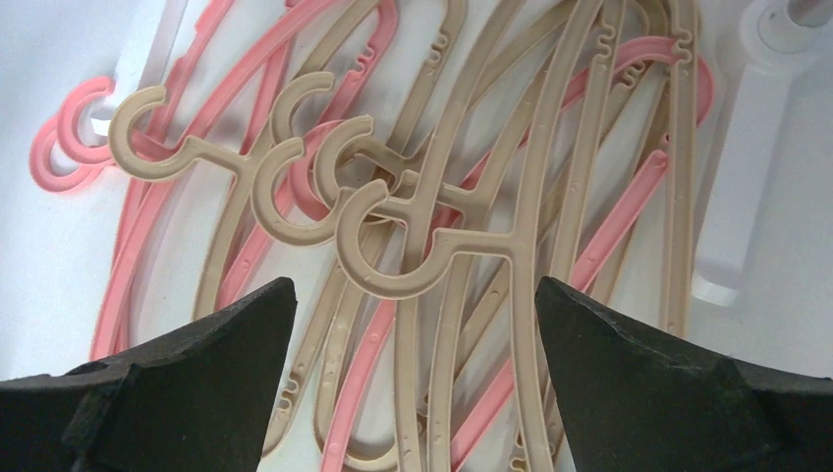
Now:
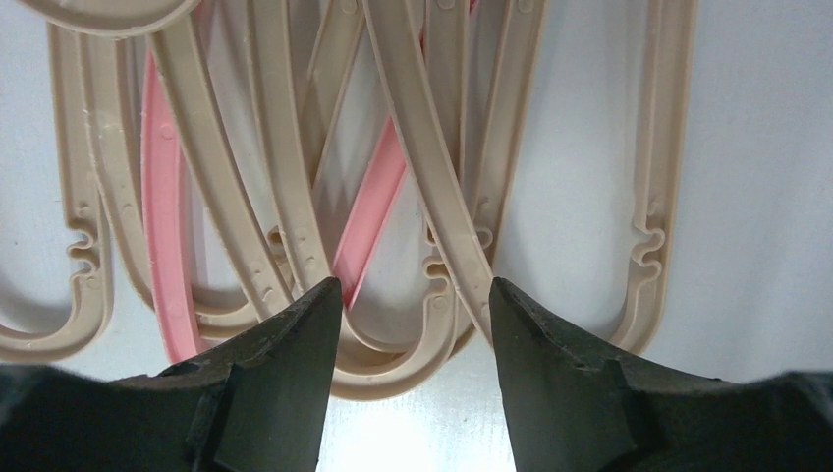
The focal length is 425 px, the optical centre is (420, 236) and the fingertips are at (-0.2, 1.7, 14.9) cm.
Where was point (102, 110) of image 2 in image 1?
[340, 318]
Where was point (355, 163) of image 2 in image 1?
[475, 380]
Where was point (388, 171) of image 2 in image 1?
[497, 391]
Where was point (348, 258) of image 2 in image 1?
[460, 441]
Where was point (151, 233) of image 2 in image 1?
[342, 396]
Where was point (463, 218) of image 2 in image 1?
[542, 433]
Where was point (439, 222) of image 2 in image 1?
[527, 433]
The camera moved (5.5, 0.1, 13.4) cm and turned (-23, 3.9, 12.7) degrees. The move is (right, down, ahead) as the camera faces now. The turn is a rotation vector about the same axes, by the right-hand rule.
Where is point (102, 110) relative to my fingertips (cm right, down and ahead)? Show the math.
In image 1: (340, 318)
Lens distortion: small
With the camera's turn undone = (340, 318) rotated by (23, -3.9, -12.7) degrees = (311, 166)
Parallax in x = 311 - 102 = 209 px
Pixels from centre = 311 - 420 = -109 px
Depth = (focal length * move right - pixels from centre * move ahead) / parallax = (425 * 5.5 - (-109) * 13.4) / 209 = (2337.5 - (-1460.6)) / 209 = 3798.1 / 209 = 18.2 cm
Right of the camera ≈ -13.8 cm
Down from the camera ≈ -5.5 cm
From the fingertips = (right, down, depth) - fingertips = (-13.8, -5.5, 18.2) - (-0.2, 1.7, 14.9) = (-13.6, -7.2, 3.3) cm
Between the fingers? no
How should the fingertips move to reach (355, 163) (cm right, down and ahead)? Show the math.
In image 1: (475, 380)
Lens distortion: small
With the camera's turn undone = (475, 380) rotated by (23, -3.9, -12.7) degrees = (454, 194)
Parallax in x = 454 - 355 = 99 px
Pixels from centre = 454 - 420 = 34 px
Depth = (focal length * move right - pixels from centre * move ahead) / parallax = (425 * 5.5 - 34 * 13.4) / 99 = (2337.5 - 455.6) / 99 = 1881.9 / 99 = 19.0 cm
Right of the camera = (x - centre x) * depth / focal length = (355 - 420) * 19.0 / 425 = -2.9 cm
Down from the camera = (y - centre y) * depth / focal length = (163 - 236) * 19.0 / 425 = -3.3 cm
From the fingertips = (right, down, depth) - fingertips = (-2.9, -3.3, 19.0) - (-0.2, 1.7, 14.9) = (-2.7, -5.0, 4.1) cm
Between the fingers? no
